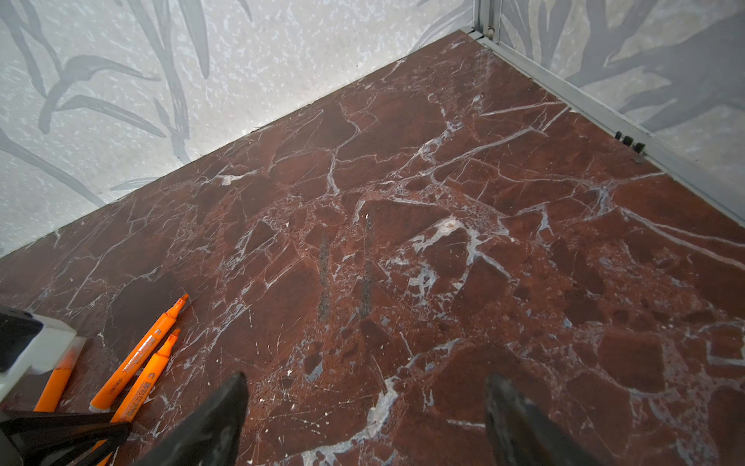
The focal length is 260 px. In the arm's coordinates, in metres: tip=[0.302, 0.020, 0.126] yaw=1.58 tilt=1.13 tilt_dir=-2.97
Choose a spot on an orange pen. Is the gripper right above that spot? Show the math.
Orange pen: at (138, 393)
Spot straight below the gripper: (413, 411)
Offset right in the image: about -0.264 m
Offset up in the image: about 0.019 m
Image right, in the arm's axes = (cos(yaw), sin(yaw)) = (cos(1.58), sin(1.58)) = (-0.009, 1.000)
Image up, in the arm's axes = (-sin(yaw), cos(yaw)) = (-1.000, -0.009)
Move = offset right * image right + offset up * image up = -0.264 * (-0.009, 1.000) + 0.019 * (-1.000, -0.009) = (-0.017, -0.264) m
New position = tip + move = (0.302, 0.020) + (-0.017, -0.264) = (0.285, -0.244) m
Distance to move = sqrt((-0.017)^2 + (-0.264)^2) = 0.265 m
Lined up (within 0.02 m)? 0.265 >= 0.02, so no
